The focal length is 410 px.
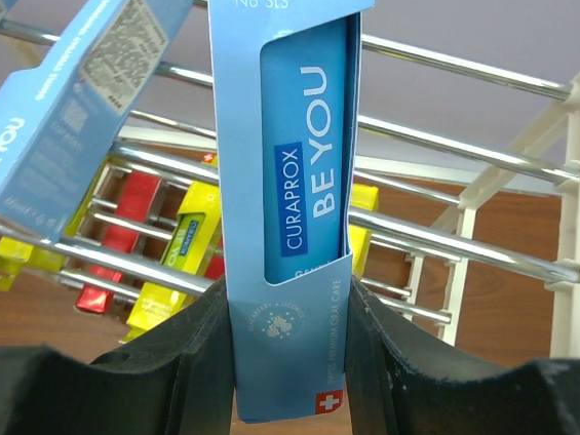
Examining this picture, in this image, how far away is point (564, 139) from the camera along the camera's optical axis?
54.5 cm

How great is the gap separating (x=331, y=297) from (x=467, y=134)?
1.689ft

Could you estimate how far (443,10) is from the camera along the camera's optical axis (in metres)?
0.389

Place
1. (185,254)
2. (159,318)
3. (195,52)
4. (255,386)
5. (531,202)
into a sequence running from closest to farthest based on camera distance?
(255,386), (159,318), (185,254), (195,52), (531,202)

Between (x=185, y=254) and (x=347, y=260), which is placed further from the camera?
(x=185, y=254)

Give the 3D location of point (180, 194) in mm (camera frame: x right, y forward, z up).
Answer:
(-158, 583, 33)

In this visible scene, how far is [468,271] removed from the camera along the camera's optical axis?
557 millimetres

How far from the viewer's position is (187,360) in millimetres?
71

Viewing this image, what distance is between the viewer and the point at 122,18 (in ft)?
0.644

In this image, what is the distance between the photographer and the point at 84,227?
0.543 m

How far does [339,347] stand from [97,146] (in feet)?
0.499

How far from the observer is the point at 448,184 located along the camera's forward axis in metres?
0.613

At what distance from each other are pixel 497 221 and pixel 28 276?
665 mm

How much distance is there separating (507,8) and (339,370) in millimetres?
395

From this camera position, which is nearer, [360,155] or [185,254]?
[185,254]

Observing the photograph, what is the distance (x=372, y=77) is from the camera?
48.2 cm

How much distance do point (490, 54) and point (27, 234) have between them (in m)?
0.449

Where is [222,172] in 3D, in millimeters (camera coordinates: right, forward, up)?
(-17, 101, 11)

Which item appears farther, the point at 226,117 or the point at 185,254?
the point at 185,254

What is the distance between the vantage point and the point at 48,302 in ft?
1.741

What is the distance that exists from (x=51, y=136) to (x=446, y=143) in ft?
0.637

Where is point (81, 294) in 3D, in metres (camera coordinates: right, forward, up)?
(-0.239, 0.460, -0.089)

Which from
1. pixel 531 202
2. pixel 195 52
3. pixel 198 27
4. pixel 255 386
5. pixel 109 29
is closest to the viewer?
pixel 255 386
